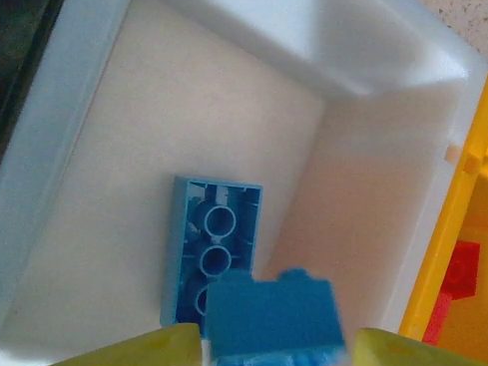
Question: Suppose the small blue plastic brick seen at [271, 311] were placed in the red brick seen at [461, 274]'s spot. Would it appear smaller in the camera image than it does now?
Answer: Yes

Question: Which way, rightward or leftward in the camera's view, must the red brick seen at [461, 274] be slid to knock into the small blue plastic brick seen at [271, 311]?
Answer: Leftward

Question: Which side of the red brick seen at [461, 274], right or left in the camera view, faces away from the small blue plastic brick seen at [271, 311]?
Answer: Right

